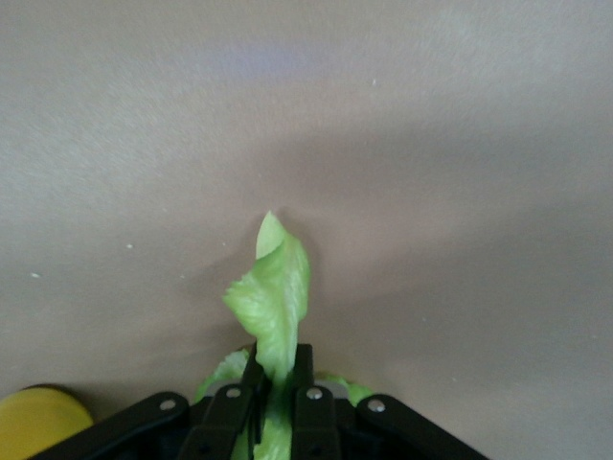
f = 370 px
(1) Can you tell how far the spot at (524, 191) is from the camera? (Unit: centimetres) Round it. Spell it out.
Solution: sixteen centimetres
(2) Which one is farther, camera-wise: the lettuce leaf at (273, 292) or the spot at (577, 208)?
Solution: the spot at (577, 208)
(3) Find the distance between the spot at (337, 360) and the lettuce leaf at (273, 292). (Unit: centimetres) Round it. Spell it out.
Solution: six centimetres
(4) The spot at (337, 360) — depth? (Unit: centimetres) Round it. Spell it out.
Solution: eighteen centimetres
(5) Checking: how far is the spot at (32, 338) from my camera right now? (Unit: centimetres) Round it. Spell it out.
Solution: seventeen centimetres
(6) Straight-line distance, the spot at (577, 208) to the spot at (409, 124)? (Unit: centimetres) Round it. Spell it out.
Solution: nine centimetres
